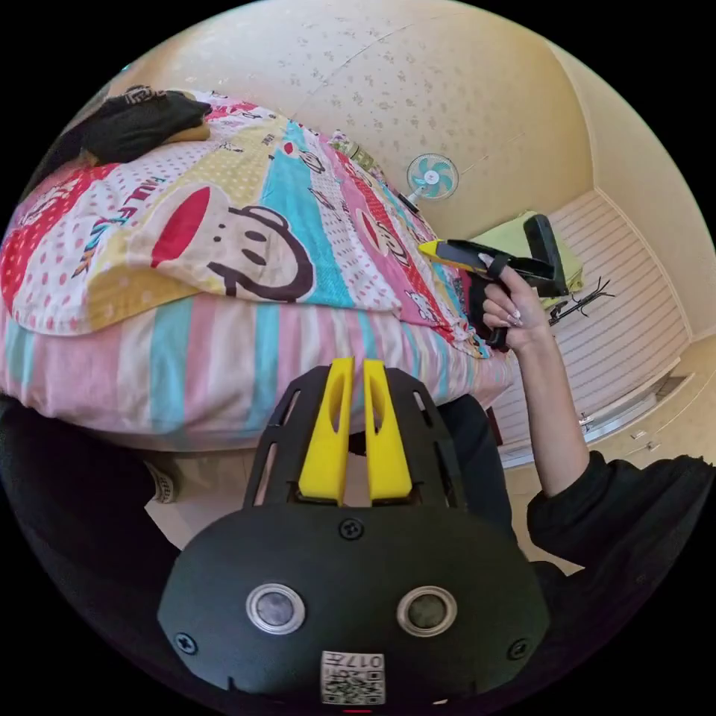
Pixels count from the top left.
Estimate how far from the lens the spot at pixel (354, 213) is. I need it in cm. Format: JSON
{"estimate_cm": 42.2}

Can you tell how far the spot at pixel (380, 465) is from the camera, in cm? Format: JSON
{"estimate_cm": 6.9}

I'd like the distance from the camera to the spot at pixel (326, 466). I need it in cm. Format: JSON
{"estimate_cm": 6.8}

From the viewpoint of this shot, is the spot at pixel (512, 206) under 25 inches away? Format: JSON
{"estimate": false}

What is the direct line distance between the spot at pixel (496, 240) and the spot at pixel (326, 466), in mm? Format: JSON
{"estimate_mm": 2630}

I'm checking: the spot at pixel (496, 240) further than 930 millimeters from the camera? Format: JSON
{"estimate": true}

